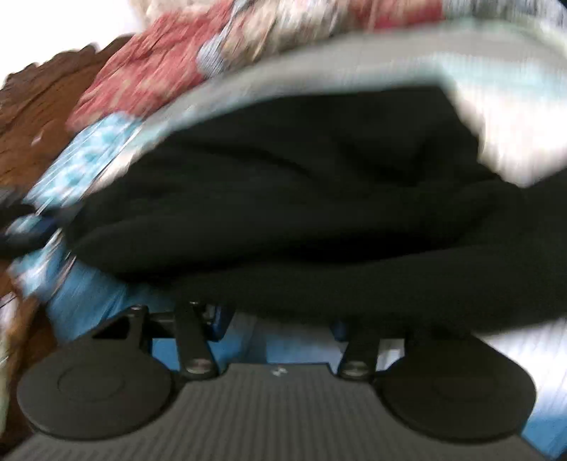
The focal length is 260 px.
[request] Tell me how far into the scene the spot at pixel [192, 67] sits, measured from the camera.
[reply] ~608 mm
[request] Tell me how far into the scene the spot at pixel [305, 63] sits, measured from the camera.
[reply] ~461 mm
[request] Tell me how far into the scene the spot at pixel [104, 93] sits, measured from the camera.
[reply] ~734 mm
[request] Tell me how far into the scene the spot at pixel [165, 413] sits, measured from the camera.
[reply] ~39 mm
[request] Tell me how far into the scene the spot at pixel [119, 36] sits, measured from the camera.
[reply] ~925 mm
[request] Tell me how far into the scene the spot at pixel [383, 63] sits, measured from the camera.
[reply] ~352 mm
